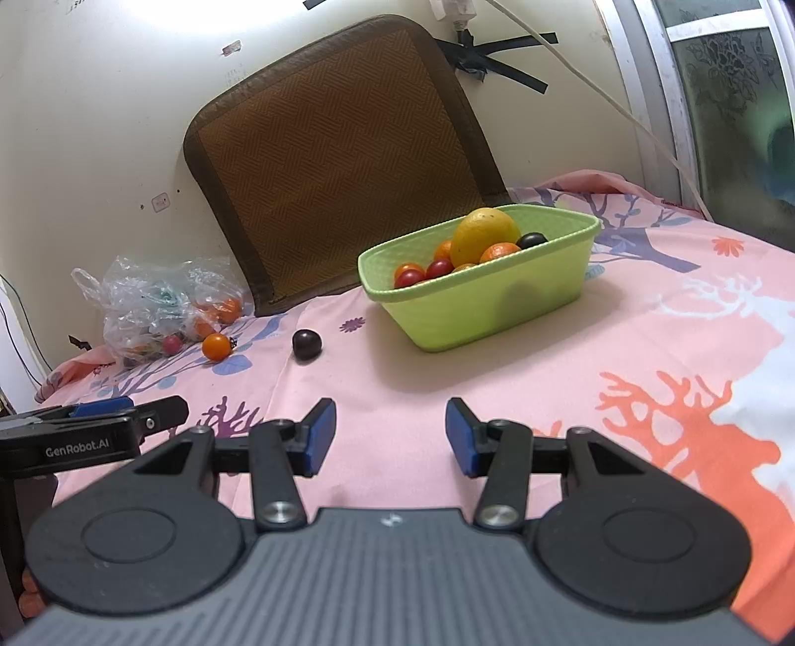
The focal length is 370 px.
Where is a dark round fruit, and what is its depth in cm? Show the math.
Pixel: (307, 344)
Edges: (307, 329), (307, 361)
Span in pixels = 361 - 329 = 32 px
True span ≈ 2.5 cm
Distance = focal length * true span / span in pixels = 370 * 2.5 / 32 = 28.9 cm
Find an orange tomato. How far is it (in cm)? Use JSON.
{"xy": [440, 254], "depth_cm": 33.3}
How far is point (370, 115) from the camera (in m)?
0.427
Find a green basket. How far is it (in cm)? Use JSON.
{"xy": [445, 312], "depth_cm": 22.0}
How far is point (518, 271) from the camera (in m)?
0.211
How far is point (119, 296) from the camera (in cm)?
46.6
